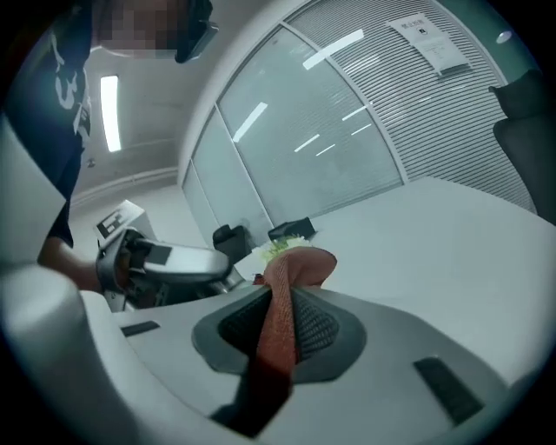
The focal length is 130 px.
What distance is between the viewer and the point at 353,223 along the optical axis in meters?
0.45

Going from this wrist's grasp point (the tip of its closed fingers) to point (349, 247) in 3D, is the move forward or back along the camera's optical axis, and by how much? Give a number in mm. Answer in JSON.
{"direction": "forward", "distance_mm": 200}

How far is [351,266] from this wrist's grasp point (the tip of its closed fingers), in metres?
0.20

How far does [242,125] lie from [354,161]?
1.02 m

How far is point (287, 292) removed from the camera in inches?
3.81

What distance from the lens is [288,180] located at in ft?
3.26

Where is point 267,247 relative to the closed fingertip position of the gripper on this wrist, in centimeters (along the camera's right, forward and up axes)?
(-3.5, 26.9, -2.3)

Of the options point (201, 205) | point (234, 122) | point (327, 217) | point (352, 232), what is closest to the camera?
point (352, 232)

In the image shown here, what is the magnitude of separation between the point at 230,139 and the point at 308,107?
85.7 cm

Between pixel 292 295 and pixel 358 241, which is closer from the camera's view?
pixel 292 295

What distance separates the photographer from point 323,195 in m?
0.88

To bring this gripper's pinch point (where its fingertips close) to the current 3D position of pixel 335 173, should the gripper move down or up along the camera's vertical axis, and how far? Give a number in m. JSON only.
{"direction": "up", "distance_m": 0.360}

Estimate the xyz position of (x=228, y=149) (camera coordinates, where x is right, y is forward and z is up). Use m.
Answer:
(-0.559, 1.248, 0.760)

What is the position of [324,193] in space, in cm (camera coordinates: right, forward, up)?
(29.6, 87.3, 19.2)

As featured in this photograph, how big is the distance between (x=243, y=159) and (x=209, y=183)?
32.56 inches

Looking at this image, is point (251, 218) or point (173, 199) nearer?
point (251, 218)

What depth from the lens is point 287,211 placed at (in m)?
1.10

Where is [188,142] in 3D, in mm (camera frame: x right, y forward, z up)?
(-1531, 1699, 1299)

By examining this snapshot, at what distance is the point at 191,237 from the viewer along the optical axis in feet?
7.99

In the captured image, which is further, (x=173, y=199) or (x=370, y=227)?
(x=173, y=199)

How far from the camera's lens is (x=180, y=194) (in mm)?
2512

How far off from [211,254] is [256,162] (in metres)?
1.15

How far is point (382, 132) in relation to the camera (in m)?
0.53

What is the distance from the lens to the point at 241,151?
116.6 centimetres

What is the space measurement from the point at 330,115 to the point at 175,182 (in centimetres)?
333.2

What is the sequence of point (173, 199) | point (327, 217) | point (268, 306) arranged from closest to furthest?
1. point (268, 306)
2. point (327, 217)
3. point (173, 199)

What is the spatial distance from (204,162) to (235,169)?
0.74 m
